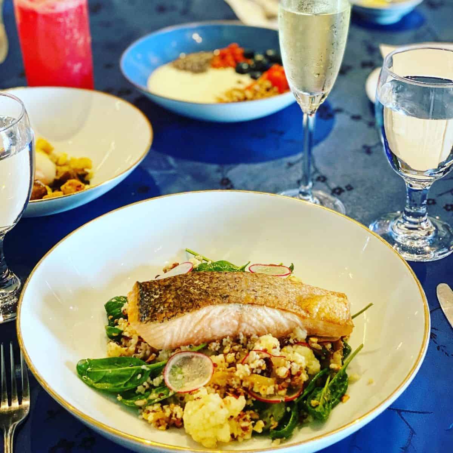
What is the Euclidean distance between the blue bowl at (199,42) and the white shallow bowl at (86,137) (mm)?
Roughly 241 millimetres.
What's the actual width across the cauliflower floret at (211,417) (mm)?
34 millimetres, roughly.
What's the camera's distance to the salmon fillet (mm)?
560 millimetres from the camera.
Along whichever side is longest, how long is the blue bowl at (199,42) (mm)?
It's about 189 millimetres long.
